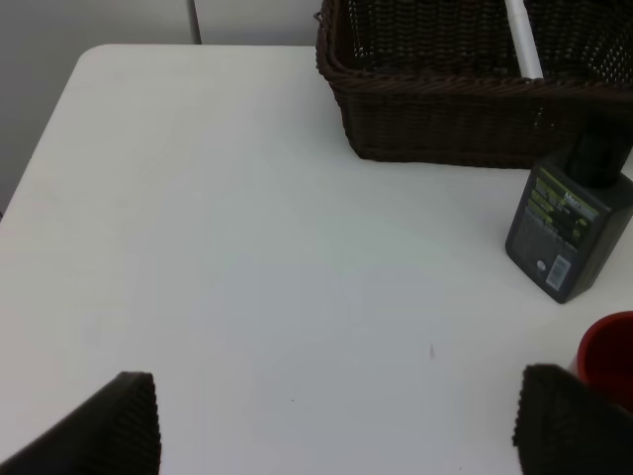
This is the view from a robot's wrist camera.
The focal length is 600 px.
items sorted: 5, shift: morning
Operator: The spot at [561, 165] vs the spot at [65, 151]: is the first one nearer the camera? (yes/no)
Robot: Yes.
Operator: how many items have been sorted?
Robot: 5 items
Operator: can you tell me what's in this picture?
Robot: a white tabletop with a dark woven basket at the back, a dark boxy bottle and part of a red round object on the right, and two dark gripper tips at the bottom.
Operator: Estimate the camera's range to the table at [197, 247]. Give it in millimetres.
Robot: Approx. 485 mm.
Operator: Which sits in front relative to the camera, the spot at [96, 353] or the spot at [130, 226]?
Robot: The spot at [96, 353].
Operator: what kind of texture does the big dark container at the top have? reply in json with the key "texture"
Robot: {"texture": "woven"}
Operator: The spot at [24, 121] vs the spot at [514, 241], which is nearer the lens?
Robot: The spot at [514, 241].
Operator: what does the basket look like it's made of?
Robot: wicker or something similar
